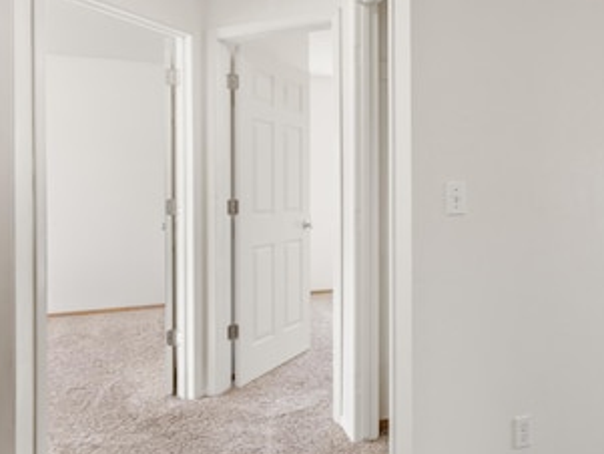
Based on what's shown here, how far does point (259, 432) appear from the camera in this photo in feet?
8.73

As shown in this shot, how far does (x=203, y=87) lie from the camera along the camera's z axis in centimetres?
303

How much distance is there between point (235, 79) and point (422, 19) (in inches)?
64.4

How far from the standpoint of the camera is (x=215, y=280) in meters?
3.09

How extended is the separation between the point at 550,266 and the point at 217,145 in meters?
1.97

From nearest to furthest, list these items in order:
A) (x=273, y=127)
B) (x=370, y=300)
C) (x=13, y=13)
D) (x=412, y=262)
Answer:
(x=412, y=262) → (x=13, y=13) → (x=370, y=300) → (x=273, y=127)

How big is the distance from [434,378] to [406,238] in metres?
0.50

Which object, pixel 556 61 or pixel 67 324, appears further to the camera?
pixel 67 324

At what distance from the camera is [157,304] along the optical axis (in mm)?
5699

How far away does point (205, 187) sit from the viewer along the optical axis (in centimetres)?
306

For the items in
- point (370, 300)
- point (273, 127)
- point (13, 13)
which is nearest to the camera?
point (13, 13)

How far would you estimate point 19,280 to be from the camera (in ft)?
7.21

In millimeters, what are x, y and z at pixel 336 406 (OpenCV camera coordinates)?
(208, 920, 2732)

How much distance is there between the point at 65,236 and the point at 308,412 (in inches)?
145

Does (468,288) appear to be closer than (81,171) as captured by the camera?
Yes

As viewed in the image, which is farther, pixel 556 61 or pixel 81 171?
pixel 81 171

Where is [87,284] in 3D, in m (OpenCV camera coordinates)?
(-2.00, 0.52, 5.62)

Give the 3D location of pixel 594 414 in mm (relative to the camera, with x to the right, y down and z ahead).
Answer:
(1189, 763, 1916)

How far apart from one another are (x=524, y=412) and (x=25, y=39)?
2.39 meters

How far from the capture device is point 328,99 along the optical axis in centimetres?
581

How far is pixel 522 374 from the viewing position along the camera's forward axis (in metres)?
1.83

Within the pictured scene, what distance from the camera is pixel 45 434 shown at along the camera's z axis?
2.43 metres

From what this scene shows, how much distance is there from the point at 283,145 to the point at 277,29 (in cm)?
90
